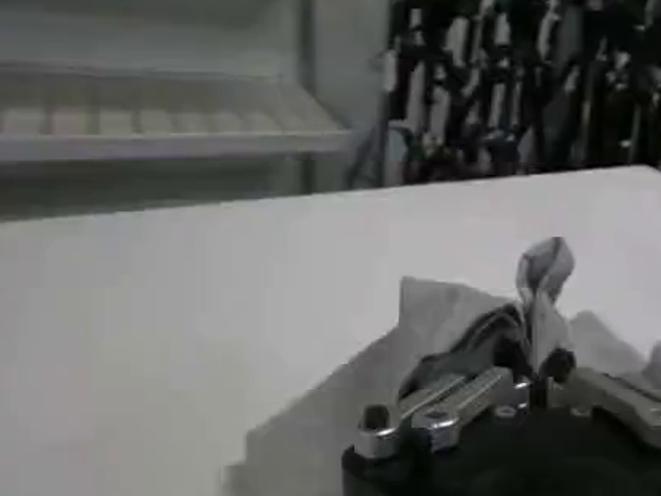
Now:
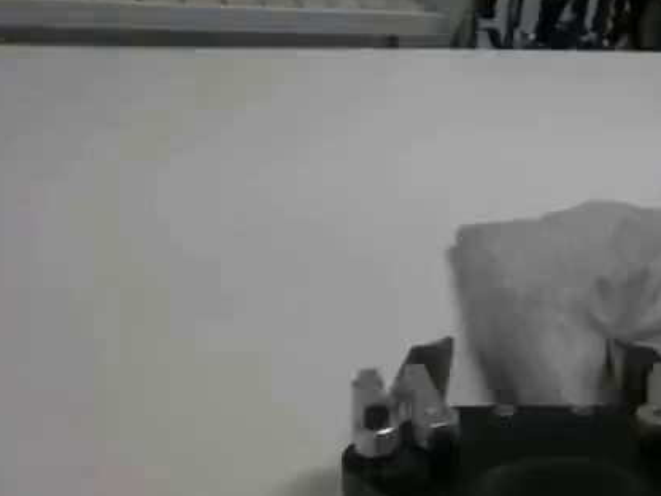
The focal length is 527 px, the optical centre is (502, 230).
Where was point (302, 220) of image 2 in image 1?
[204, 438]
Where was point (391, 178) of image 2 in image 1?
[285, 383]
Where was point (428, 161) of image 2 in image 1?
[318, 359]
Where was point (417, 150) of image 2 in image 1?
[310, 348]
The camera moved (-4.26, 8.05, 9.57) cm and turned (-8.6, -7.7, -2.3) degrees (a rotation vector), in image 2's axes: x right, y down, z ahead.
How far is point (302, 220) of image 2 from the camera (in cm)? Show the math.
Same point in image 1: (204, 438)
Lens distortion: small
Corrected for the turn = (204, 438) rotated by (8.6, 7.7, 2.3) degrees = (296, 332)
Disparity in y = 332 - 220 = 112 px
Pixels from centre = 332 - 230 = 102 px
Depth = (focal length × move down - pixels from centre × move ahead) / disparity = (527 × 8.05 - 102 × 9.57) / 112 = (4242.35 - 976.14) / 112 = 3266.21 / 112 = 29.2 cm
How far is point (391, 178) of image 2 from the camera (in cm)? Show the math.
Same point in image 1: (285, 383)
Lens distortion: small
Corrected for the turn = (285, 383) rotated by (8.6, 7.7, 2.3) degrees = (365, 289)
Disparity in y = 289 - 178 = 111 px
Pixels from centre = 289 - 230 = 59 px
Depth = (focal length × move down - pixels from centre × move ahead) / disparity = (527 × 8.05 - 59 × 9.57) / 111 = (4242.35 - 564.63) / 111 = 3677.72 / 111 = 33.1 cm
